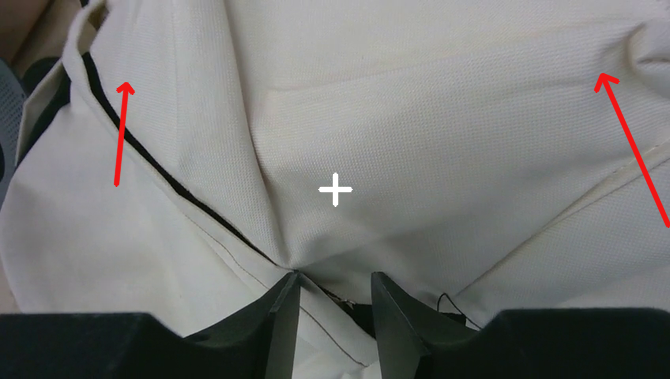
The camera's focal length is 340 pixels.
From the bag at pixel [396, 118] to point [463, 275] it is 78 millimetres.
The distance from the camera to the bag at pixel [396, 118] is 113 millimetres.
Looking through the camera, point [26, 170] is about 236 millimetres away.
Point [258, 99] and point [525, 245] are 121 millimetres apart.
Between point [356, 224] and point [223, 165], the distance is 56 millimetres.
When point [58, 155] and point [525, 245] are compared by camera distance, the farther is point [58, 155].
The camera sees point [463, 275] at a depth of 148 millimetres.
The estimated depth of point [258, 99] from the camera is 130 millimetres.
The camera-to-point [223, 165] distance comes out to 128 millimetres.
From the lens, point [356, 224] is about 137 millimetres away.
